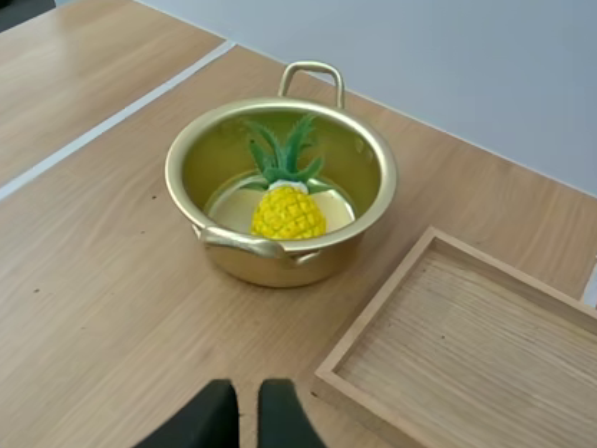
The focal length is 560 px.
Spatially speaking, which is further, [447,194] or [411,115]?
[411,115]

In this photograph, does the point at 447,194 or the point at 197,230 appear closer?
the point at 197,230

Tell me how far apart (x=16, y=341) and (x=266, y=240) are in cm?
19.2

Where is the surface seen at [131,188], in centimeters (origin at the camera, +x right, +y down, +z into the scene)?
(-14.2, -3.0, 48.2)

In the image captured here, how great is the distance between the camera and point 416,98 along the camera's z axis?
21.63 inches

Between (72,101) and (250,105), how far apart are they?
8.51 inches

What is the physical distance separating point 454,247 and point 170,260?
217 millimetres

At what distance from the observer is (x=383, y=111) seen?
57.2cm

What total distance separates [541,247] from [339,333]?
19.2 cm

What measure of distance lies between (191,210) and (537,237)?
0.937 feet

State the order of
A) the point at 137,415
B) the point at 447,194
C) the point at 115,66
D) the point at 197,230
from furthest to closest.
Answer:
the point at 115,66 → the point at 447,194 → the point at 197,230 → the point at 137,415

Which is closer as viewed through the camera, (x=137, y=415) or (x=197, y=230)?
(x=137, y=415)

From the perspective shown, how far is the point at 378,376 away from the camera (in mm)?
359

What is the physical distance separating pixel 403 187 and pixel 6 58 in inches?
17.52

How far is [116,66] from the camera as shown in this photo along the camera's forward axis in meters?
0.61

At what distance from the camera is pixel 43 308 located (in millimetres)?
396

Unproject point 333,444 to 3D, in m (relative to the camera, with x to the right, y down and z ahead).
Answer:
(0.022, 0.136, 0.336)

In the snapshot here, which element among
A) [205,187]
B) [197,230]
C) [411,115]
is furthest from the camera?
[411,115]

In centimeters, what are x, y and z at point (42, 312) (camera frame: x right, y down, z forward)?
(-18.0, 6.3, 39.4)

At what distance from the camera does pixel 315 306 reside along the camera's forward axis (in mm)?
406

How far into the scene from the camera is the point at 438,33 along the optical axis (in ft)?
1.63

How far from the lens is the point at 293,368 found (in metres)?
0.37

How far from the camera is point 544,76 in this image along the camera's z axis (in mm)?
461
